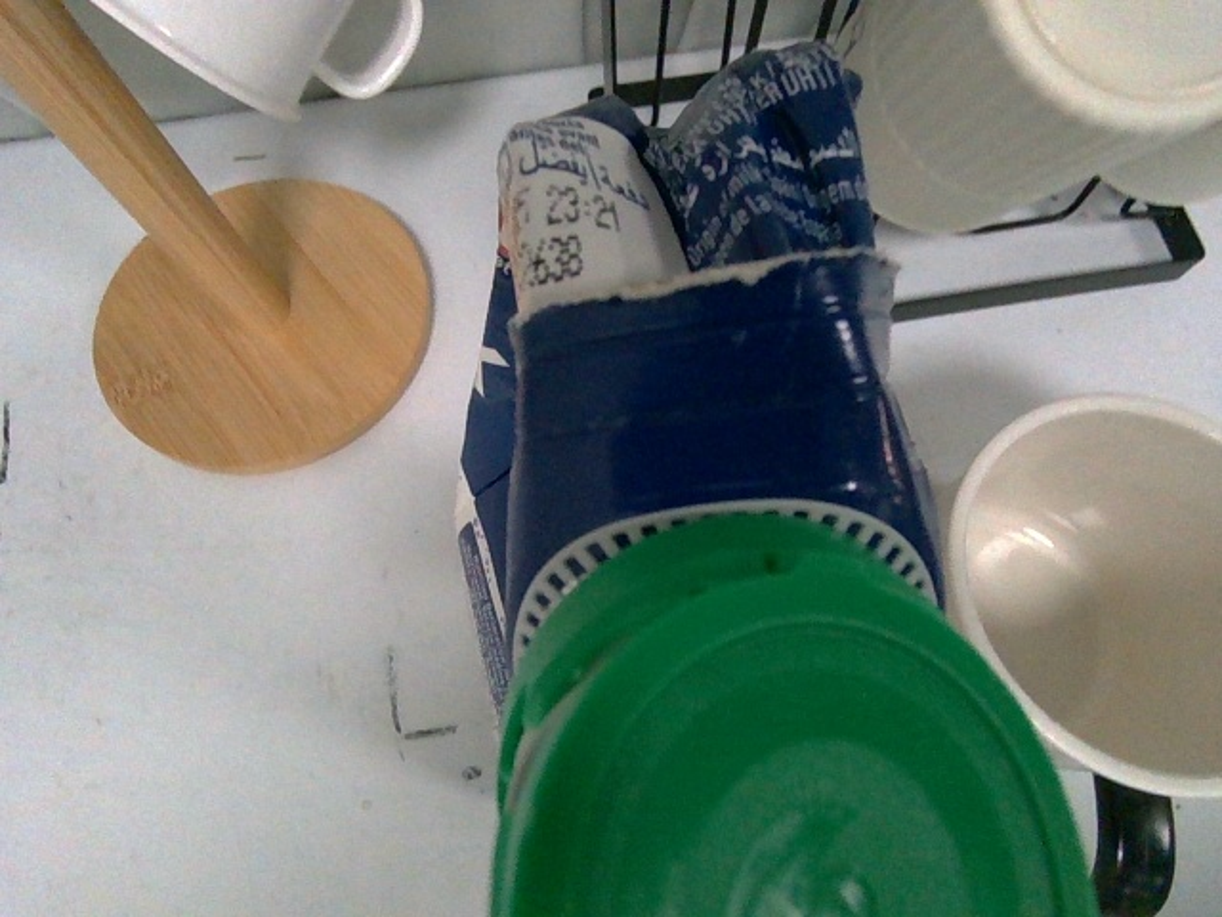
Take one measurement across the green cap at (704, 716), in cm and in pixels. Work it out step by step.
Actual span ≈ 4.4 cm
Opposite edges: (506, 716), (1022, 716)
Span in pixels = 1022 − 506 = 516 px
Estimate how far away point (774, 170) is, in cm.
6.5
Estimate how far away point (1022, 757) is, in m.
0.062
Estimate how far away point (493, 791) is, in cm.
23.3
